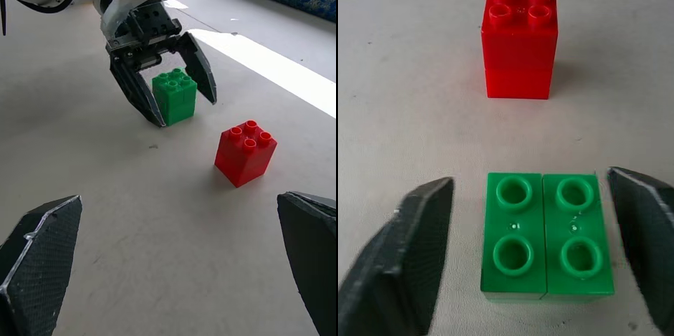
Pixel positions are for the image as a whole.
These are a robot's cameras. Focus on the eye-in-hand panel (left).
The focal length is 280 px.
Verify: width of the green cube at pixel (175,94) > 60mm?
No.

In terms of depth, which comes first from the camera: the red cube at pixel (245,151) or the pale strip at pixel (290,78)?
The red cube.

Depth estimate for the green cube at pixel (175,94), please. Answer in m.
0.244m.

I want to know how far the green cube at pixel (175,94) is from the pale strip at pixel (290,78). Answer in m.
0.162m.

